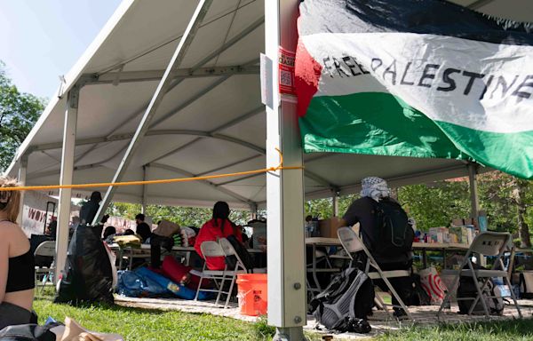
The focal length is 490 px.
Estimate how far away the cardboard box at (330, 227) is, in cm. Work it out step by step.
Opposite edges: (318, 225), (342, 225)
Actual span ≈ 32.3 cm
Span in the image = 342 - 318 = 24 px
Depth = focal length × actual span / span in the image = 490 × 32.3 / 24 = 659.5 cm
